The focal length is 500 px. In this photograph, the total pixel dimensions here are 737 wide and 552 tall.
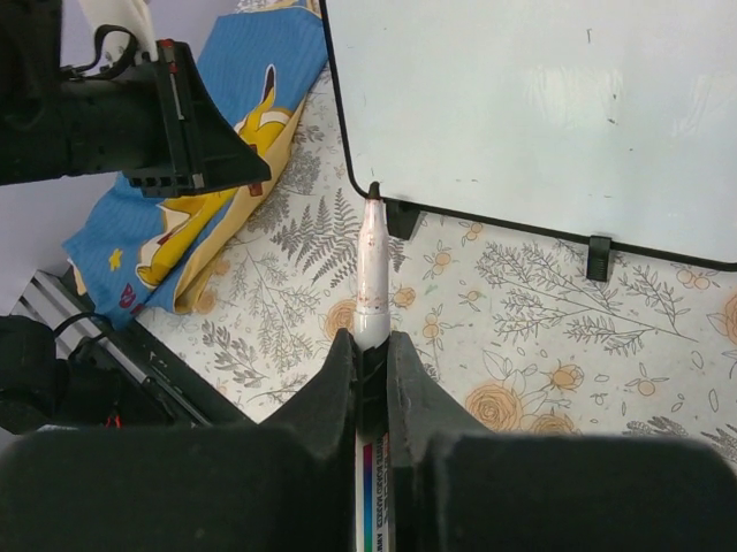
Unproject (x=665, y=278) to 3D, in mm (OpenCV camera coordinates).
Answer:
(193, 2, 318)

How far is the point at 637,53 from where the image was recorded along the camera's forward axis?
25.4 cm

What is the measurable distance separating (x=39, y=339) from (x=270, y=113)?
322 millimetres

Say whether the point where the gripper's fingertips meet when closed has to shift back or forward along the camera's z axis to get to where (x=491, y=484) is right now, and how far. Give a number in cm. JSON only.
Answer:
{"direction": "back", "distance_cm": 11.8}

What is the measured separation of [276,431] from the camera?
0.114 ft

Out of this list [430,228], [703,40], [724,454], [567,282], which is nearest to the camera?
[703,40]

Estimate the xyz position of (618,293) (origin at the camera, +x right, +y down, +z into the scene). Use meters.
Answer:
(0.168, 0.012, 0.328)

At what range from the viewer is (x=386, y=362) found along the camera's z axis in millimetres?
116

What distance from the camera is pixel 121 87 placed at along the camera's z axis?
1.018ft

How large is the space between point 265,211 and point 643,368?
38.1 centimetres

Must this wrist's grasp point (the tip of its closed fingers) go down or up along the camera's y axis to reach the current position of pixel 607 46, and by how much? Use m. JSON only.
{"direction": "up", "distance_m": 0.142}

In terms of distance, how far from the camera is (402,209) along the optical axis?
1.328 feet

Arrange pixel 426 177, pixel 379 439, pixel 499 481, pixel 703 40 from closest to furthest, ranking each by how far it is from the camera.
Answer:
pixel 499 481
pixel 379 439
pixel 703 40
pixel 426 177

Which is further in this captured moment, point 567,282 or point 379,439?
point 567,282

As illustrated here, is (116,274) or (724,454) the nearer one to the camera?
(724,454)

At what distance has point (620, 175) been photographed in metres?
0.291

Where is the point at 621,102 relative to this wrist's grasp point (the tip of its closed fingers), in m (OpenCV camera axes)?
(0.137, -0.116, 0.122)

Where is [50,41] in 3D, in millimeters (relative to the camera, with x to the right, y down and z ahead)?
(-154, -113, 243)

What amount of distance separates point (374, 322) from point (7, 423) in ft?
1.443

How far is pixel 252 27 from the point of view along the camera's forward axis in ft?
2.096

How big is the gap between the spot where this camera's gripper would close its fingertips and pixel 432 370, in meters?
0.231

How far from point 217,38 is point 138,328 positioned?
400mm

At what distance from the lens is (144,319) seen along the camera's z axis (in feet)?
1.828

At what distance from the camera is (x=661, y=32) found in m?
0.243

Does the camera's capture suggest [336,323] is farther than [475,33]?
Yes

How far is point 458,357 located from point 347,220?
17.6cm

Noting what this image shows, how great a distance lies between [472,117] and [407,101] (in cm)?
5.2
